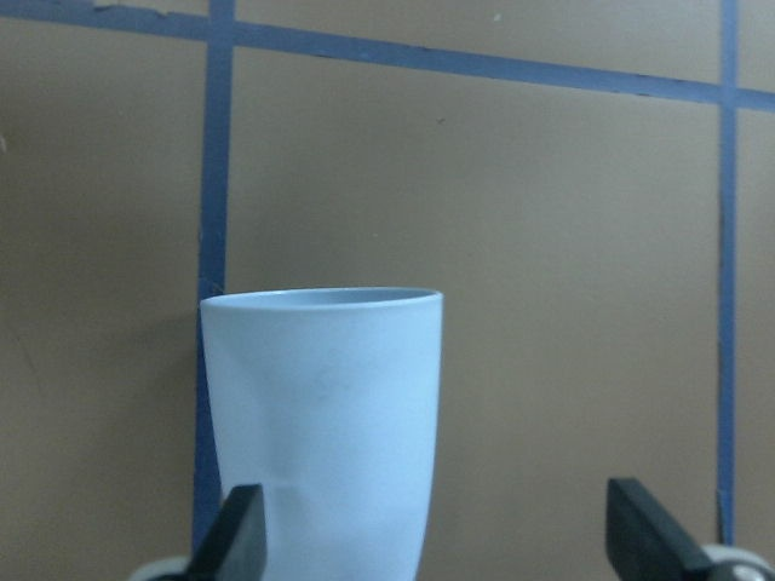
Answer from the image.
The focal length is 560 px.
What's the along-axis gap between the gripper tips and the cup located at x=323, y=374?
0.7 cm

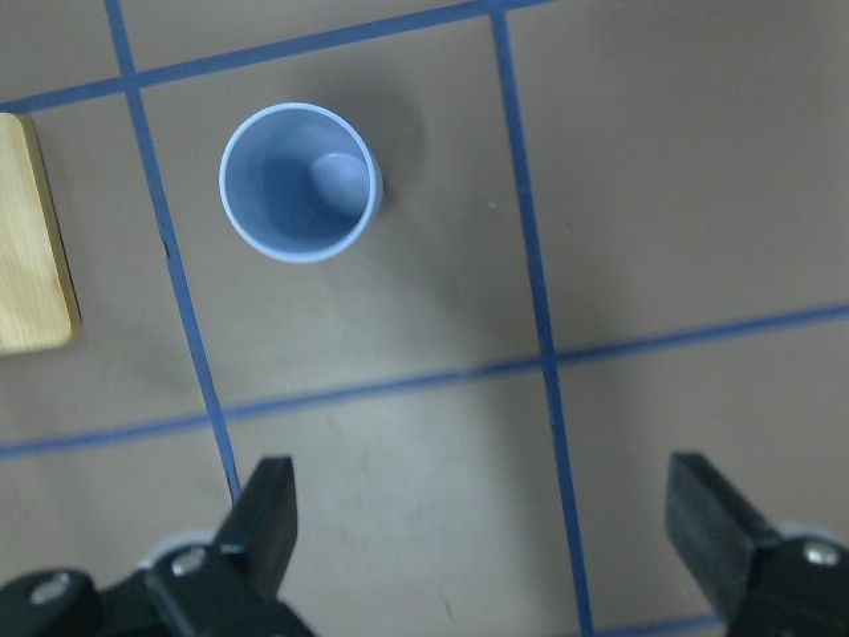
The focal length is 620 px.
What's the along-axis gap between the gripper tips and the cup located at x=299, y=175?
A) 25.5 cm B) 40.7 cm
A

